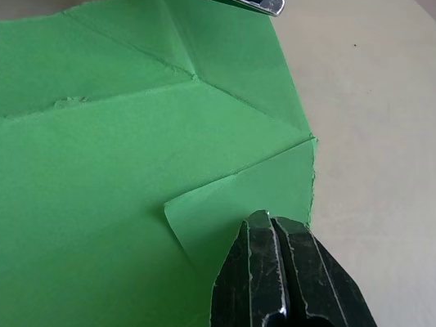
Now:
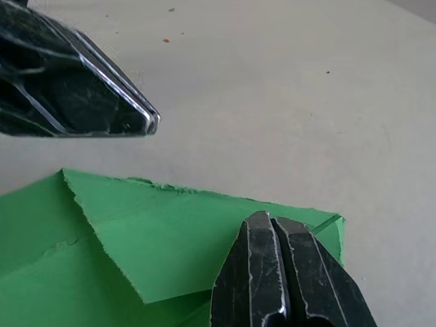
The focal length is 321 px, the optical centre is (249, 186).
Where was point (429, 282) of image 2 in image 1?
[392, 211]
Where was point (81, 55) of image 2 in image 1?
out of view
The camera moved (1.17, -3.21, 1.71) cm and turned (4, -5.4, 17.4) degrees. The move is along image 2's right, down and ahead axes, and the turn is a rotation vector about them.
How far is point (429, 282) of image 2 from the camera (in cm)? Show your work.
In image 1: (392, 211)
Lens distortion: small
Corrected for the turn = (392, 211) rotated by (-4, 5.4, -17.4) degrees = (435, 184)
Shift in y = 184 − 282 = -98 px
Pixels from centre = 184 − 186 = -2 px
Depth = (focal length × move down − pixels from centre × move ahead) / shift = (321 × (-3.21) − (-2) × 1.71) / (-98) = (-1030.41 − (-3.42)) / (-98) = -1026.99 / (-98) = 10.5 cm
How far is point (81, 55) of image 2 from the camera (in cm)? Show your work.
In image 1: out of view, so can't triangulate
Depth ≈ 7.6 cm
